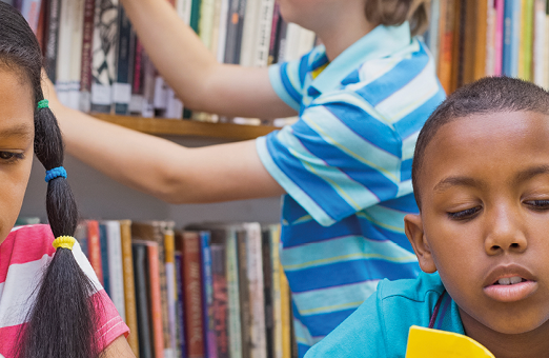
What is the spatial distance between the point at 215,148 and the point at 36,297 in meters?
0.65

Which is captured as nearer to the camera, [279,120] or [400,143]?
[400,143]

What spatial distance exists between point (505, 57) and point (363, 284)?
31.6 inches

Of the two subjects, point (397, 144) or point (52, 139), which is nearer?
point (52, 139)

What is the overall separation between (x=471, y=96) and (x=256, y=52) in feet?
3.37

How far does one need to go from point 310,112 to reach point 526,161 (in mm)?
649

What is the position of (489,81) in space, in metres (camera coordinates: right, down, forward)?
(0.22, -0.10, 1.15)

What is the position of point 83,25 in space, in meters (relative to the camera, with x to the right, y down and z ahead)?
(-0.34, -0.27, 1.96)

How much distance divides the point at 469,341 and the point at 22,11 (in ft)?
4.52

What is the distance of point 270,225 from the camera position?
211 cm

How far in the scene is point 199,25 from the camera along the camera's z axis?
204 centimetres

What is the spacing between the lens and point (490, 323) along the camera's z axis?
104 centimetres

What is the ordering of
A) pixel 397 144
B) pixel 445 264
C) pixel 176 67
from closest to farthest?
pixel 445 264 → pixel 397 144 → pixel 176 67

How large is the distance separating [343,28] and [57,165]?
2.62 feet

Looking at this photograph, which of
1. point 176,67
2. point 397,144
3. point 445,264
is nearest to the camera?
point 445,264

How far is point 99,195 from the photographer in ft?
7.28

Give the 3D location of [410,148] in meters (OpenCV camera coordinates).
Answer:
(0.20, -0.04, 1.61)

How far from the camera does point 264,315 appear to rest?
6.73 ft

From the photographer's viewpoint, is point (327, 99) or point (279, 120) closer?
point (327, 99)

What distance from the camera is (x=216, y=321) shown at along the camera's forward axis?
202 cm

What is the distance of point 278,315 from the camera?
2058 millimetres

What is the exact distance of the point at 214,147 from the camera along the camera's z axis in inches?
67.8

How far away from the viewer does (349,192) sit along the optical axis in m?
1.63
